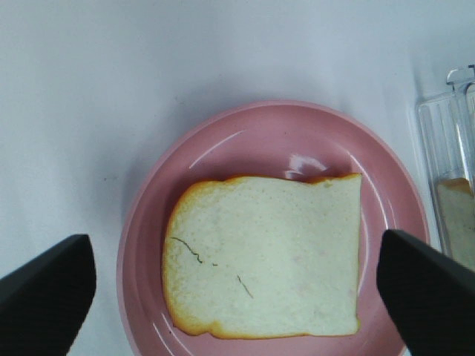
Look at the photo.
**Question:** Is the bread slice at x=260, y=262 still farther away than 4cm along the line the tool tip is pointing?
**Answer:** yes

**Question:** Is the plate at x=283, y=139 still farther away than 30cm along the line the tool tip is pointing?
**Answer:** no

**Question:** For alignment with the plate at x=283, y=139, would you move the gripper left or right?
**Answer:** For the plate at x=283, y=139, it's right.

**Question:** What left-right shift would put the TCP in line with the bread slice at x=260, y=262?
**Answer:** Should be 1.7cm right.

